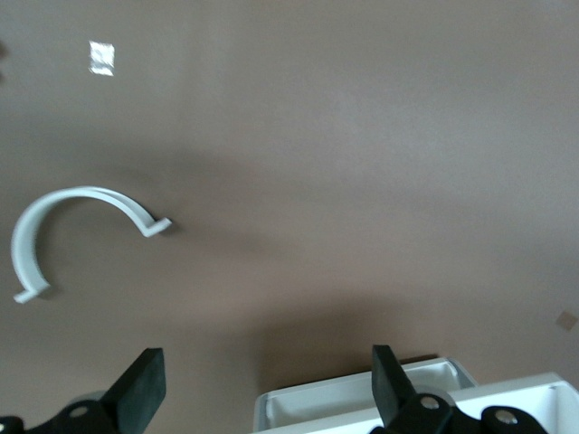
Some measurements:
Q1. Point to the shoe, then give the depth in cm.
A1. This image doesn't seem to have a shoe in it.

